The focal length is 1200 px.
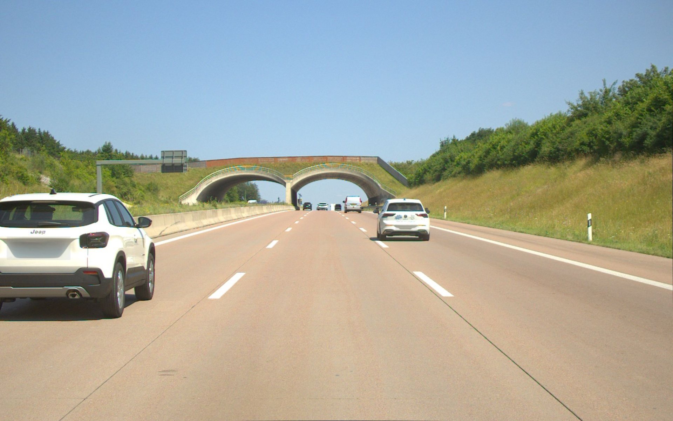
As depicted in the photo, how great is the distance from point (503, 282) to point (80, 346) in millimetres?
10317

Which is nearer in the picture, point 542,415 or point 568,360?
point 542,415

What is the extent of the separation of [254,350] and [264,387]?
222cm

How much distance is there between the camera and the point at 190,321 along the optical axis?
1453 cm

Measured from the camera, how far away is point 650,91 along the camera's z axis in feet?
255

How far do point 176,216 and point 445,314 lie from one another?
34690 millimetres

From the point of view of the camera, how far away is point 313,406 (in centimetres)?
880

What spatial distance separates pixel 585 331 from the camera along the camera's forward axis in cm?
1365

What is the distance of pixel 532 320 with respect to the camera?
14.9m

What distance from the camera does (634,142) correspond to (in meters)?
74.1

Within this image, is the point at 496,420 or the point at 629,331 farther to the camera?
the point at 629,331

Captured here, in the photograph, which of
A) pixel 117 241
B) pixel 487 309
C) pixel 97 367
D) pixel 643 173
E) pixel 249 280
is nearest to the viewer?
pixel 97 367

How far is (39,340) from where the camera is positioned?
12.6 meters

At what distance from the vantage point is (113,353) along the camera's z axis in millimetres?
11611

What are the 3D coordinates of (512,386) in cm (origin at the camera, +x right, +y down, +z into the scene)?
(144, 144, 968)

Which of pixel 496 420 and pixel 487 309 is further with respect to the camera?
pixel 487 309

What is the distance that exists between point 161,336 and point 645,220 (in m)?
38.1

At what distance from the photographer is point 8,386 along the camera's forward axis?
9595 mm

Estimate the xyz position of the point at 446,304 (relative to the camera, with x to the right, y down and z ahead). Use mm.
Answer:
(1574, 1368, 16817)

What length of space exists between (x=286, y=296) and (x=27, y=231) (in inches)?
251

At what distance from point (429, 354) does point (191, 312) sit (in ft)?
16.2

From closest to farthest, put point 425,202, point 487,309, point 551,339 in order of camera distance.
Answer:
point 551,339, point 487,309, point 425,202

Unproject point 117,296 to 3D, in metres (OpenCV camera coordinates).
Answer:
(-2.54, 1.05, 14.07)
